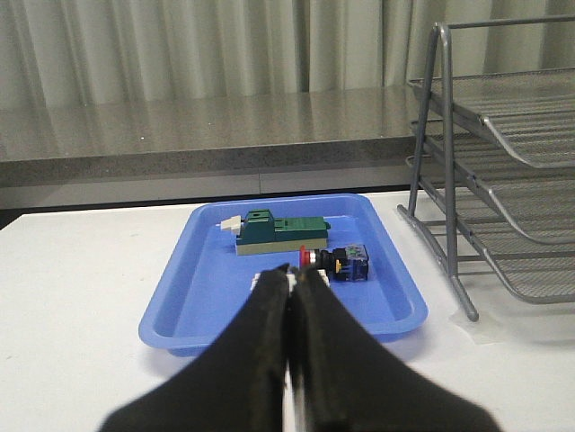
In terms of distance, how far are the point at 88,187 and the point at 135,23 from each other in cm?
58.6

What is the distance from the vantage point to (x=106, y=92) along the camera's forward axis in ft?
4.086

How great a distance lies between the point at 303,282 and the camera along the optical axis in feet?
0.351

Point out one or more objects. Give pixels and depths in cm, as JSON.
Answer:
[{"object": "blue tray", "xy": [181, 307], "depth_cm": 46.8}]

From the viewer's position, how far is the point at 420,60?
121.7 cm

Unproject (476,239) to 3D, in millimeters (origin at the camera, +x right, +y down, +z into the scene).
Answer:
(180, 42, 423)

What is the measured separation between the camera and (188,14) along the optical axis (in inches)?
44.98

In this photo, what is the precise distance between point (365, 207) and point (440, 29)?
0.850ft

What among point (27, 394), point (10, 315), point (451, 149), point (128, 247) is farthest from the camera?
point (128, 247)

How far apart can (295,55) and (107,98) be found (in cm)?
54.4

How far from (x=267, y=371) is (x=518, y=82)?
0.706 meters

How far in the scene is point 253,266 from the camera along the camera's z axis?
1.785 ft

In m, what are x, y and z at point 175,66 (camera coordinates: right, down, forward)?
(-0.314, -0.362, 1.235)

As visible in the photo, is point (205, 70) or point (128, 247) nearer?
point (128, 247)

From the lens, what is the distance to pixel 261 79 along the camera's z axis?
1240 millimetres

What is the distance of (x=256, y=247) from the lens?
0.571 m

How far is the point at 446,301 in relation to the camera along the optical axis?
458 millimetres

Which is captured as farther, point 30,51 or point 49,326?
point 30,51
